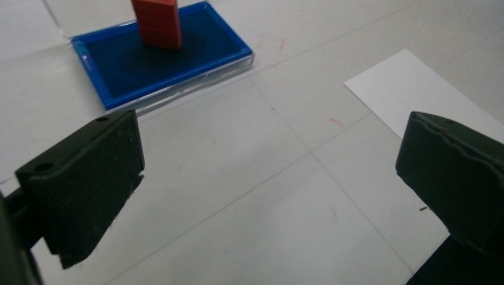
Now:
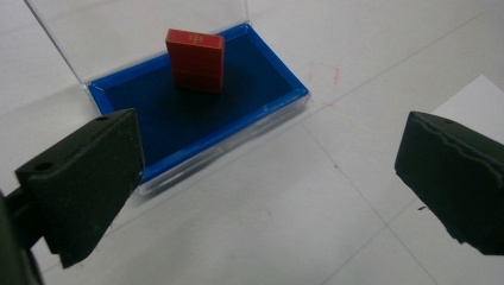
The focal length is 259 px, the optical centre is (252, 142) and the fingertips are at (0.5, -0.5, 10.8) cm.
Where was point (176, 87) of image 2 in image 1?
[143, 44]
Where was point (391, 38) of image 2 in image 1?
[332, 20]
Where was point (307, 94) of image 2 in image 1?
[251, 53]
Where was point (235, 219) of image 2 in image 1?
[185, 142]
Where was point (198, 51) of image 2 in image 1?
[156, 7]
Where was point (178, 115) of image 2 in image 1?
[144, 64]
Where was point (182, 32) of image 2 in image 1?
out of view
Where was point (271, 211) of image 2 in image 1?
[215, 138]
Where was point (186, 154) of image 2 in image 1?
[146, 90]
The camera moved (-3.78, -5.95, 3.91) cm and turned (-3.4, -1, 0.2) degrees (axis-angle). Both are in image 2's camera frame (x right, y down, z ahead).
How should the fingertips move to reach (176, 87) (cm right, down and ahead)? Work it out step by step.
Same point in image 1: (143, 44)
Lens distortion: small
Without the rotation = (143, 44) rotated by (3.4, 1, -0.2) degrees = (145, 27)
Parallax in y = 27 - 87 = -60 px
Pixels from centre = 27 - 142 = -115 px
Depth = (focal length * move down - pixels from centre * move ahead) / parallax = (259 * (-5.95) - (-115) * 3.91) / (-60) = (-1541.05 - (-449.65)) / (-60) = -1091.4 / (-60) = 18.2 cm
Right of the camera = (x - centre x) * depth / focal length = (176 - 252) * 18.2 / 259 = -5.3 cm
Down from the camera = (y - centre y) * depth / focal length = (87 - 142) * 18.2 / 259 = -3.9 cm
From the fingertips = (right, down, depth) - fingertips = (-5.3, -3.9, 18.2) - (0.5, -0.5, 10.8) = (-5.8, -3.4, 7.4) cm
Would the fingertips close on that exact spot? no
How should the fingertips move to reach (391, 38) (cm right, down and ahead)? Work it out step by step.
Same point in image 1: (332, 20)
Lens distortion: small
Without the rotation = (332, 20) rotated by (3.4, 1, -0.2) degrees = (339, 0)
Parallax in x = 339 - 391 = -52 px
Pixels from centre = 339 - 252 = 87 px
Depth = (focal length * move right - pixels from centre * move ahead) / parallax = (259 * (-3.78) - 87 * 3.91) / (-52) = (-979.02 - 340.17) / (-52) = -1319.19 / (-52) = 25.4 cm
Right of the camera: about 13.8 cm
Down from the camera: about -10.3 cm
From the fingertips = (right, down, depth) - fingertips = (13.8, -10.3, 25.4) - (0.5, -0.5, 10.8) = (13.3, -9.8, 14.6) cm
Would the fingertips close on that exact spot? no
